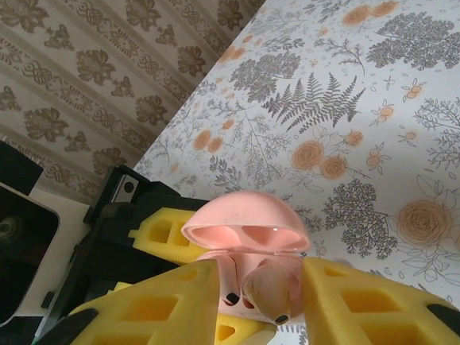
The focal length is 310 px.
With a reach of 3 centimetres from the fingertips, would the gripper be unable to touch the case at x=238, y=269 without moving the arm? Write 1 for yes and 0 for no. 0
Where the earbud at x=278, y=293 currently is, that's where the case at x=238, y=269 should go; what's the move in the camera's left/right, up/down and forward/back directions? 1.2 centimetres to the right / 0.0 centimetres down / 1.8 centimetres back
